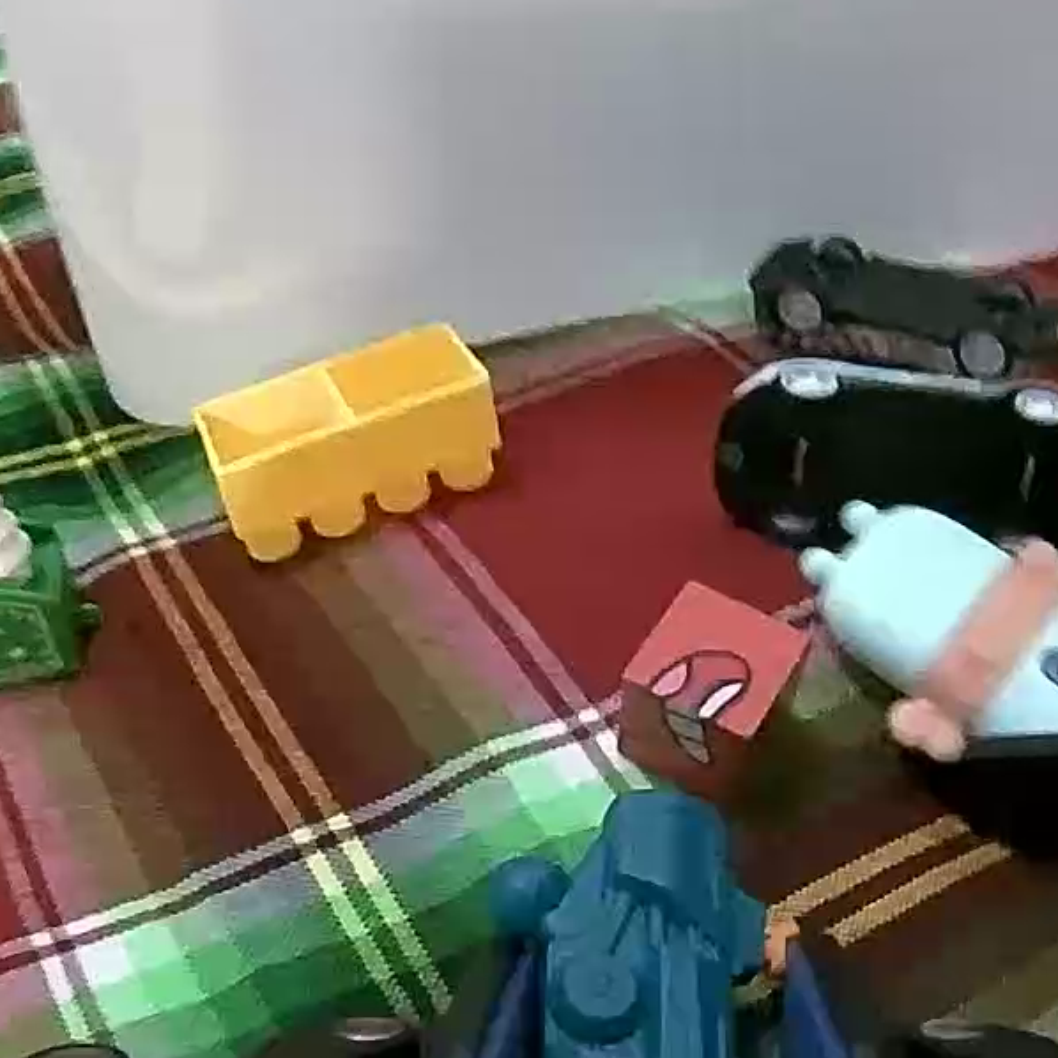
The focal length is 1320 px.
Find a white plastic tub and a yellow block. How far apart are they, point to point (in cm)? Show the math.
White plastic tub: pixel (554, 2), depth ≈ 21.5 cm
Yellow block: pixel (351, 439), depth ≈ 21.1 cm
Gap in the image plane ≈ 8.8 cm
Depth gap = 21.5 - 21.1 = 0.4 cm
Total distance = √(gap in the image plane² + depth gap²) = √(8.8² + 0.4²) = 8.8 cm
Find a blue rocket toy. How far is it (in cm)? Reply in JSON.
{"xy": [634, 1046], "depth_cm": 13.7}
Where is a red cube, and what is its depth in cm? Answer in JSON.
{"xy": [713, 696], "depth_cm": 17.6}
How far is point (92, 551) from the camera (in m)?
0.223
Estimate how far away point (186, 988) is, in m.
0.161
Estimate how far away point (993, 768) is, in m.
0.175
